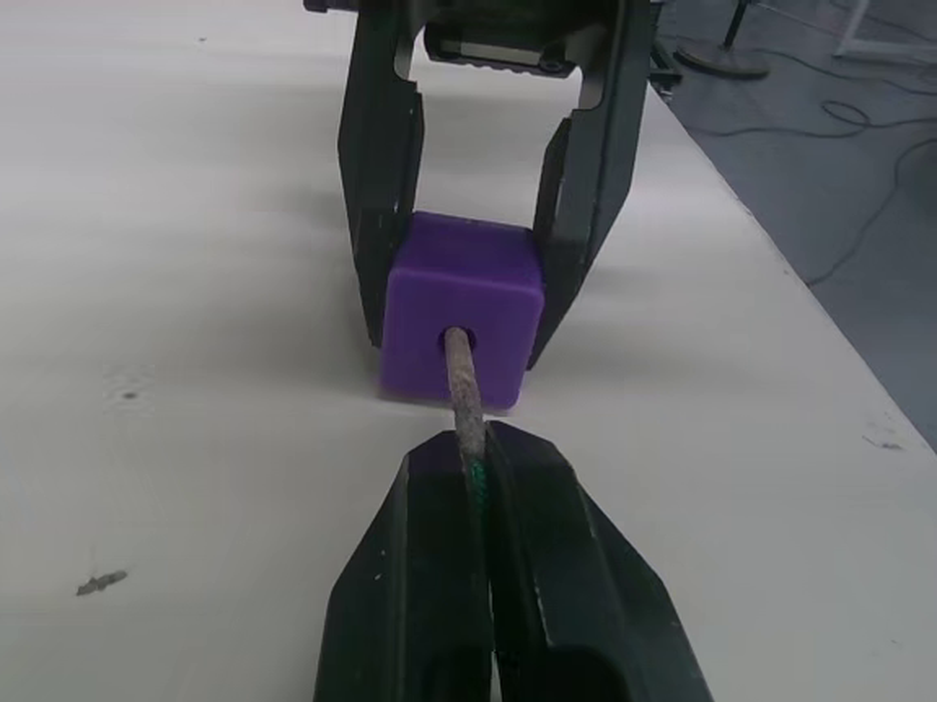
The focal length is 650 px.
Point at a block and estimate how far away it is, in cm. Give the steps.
Location: (461, 310)
Endpoints: (386, 301), (539, 324)
Size in the image = √((539 − 386)² + (324 − 301)²) = 155 px
Real size ≈ 2.9 cm
Depth = focal length × real size ÷ size in the image = 650 × 2.9 ÷ 155 = 12.2 cm
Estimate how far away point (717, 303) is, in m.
0.17
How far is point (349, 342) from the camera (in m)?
0.15
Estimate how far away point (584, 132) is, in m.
0.12
